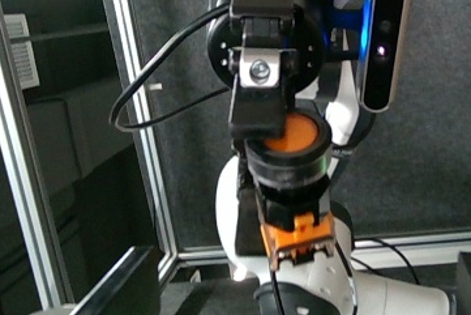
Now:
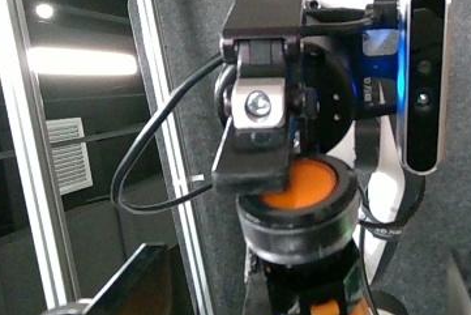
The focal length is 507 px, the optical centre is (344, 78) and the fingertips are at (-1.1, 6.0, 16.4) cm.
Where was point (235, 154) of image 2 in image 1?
[242, 108]
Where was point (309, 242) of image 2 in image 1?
[298, 175]
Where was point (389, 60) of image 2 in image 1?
[355, 14]
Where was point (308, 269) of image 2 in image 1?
[293, 192]
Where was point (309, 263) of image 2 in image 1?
[295, 188]
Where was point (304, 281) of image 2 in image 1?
[290, 200]
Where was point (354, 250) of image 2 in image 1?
[326, 180]
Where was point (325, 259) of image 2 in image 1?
[307, 186]
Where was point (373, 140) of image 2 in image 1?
[334, 76]
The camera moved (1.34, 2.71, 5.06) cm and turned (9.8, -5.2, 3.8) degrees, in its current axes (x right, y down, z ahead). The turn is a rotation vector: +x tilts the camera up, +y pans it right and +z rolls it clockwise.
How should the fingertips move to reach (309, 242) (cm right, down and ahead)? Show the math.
Same point in image 1: (298, 175)
Lens distortion: small
Without the rotation = (298, 175) rotated by (-9.8, 5.2, -3.8) degrees = (353, 270)
Shift in x = 353 - 309 = 44 px
Pixels from centre = 353 - 344 = 9 px
Depth = (focal length * move right - pixels from centre * move ahead) / shift = (507 * 1.34 - 9 * 5.06) / 44 = (679.38 - 45.54) / 44 = 633.84 / 44 = 14.4 cm
Right of the camera = (x - centre x) * depth / focal length = (309 - 344) * 14.4 / 507 = -1.0 cm
Down from the camera = (y - centre y) * depth / focal length = (242 - 78) * 14.4 / 507 = 4.7 cm
From the fingertips = (right, down, depth) - fingertips = (-1.0, 4.7, 14.4) - (-1.1, 6.0, 16.4) = (0.1, -1.3, -2.0) cm
Would the fingertips close on that exact spot? maybe
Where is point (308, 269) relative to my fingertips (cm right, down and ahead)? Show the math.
Same point in image 1: (293, 192)
Lens distortion: small
Without the rotation = (293, 192) rotated by (-9.8, 5.2, -3.8) degrees = (349, 289)
Shift in x = 349 - 308 = 41 px
Pixels from centre = 349 - 344 = 5 px
Depth = (focal length * move right - pixels from centre * move ahead) / shift = (507 * 1.34 - 5 * 5.06) / 41 = (679.38 - 25.3) / 41 = 654.08 / 41 = 16.0 cm
Right of the camera = (x - centre x) * depth / focal length = (308 - 344) * 16.0 / 507 = -1.1 cm
Down from the camera = (y - centre y) * depth / focal length = (269 - 78) * 16.0 / 507 = 6.0 cm
From the fingertips = (right, down, depth) - fingertips = (-1.1, 6.0, 16.0) - (-1.1, 6.0, 16.4) = (0.0, 0.0, -0.4) cm
Would the fingertips close on that exact spot? yes
